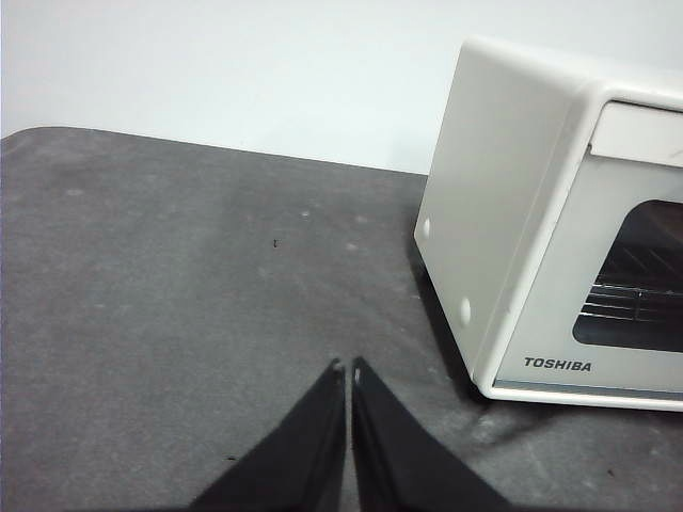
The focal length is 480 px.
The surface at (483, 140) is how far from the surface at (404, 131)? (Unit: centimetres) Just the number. 37.4
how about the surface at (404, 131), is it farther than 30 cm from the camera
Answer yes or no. Yes
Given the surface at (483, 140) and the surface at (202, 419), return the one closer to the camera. surface at (202, 419)
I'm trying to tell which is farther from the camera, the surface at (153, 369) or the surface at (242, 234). surface at (242, 234)
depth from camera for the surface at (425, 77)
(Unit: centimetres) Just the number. 63.8
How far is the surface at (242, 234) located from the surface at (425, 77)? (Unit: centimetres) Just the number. 34.1
